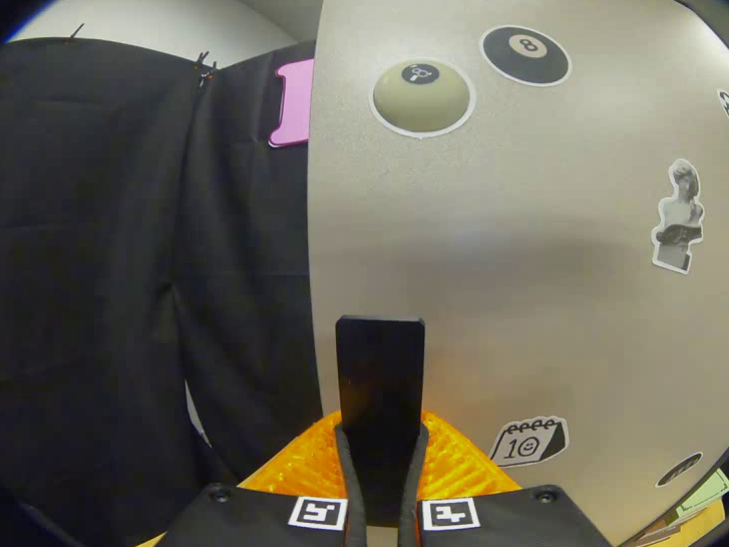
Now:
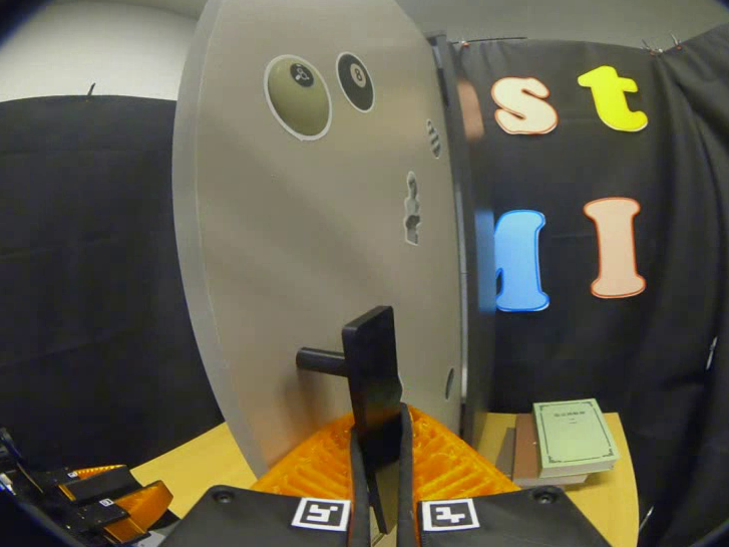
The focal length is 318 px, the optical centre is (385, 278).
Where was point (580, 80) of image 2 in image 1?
hidden
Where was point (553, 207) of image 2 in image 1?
hidden
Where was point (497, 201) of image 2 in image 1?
hidden
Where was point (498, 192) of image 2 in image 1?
hidden
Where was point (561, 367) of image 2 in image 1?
hidden
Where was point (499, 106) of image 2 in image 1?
hidden
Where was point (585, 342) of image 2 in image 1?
hidden
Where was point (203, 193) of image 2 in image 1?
moved
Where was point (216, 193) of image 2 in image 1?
moved
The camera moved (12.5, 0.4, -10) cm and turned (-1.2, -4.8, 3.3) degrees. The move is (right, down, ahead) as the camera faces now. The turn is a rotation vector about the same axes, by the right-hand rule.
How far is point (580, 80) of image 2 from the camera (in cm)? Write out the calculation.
In image 1: hidden, so can't triangulate
Estimated depth ≈ 67.6 cm
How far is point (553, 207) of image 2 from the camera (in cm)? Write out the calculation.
In image 1: hidden, so can't triangulate
Estimated depth ≈ 77.0 cm
